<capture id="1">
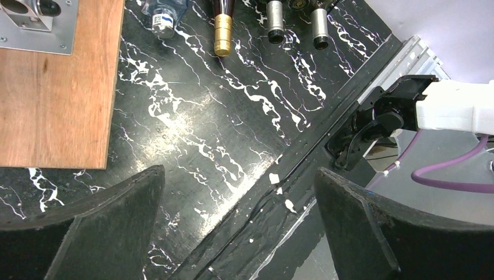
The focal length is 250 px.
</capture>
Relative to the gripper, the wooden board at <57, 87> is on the left.
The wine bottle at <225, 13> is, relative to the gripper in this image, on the left.
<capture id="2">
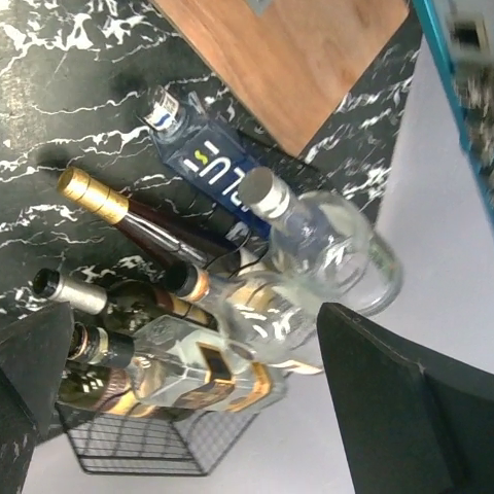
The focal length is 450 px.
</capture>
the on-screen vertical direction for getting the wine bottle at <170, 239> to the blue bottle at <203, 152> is up
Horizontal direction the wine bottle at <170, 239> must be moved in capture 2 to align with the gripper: right.
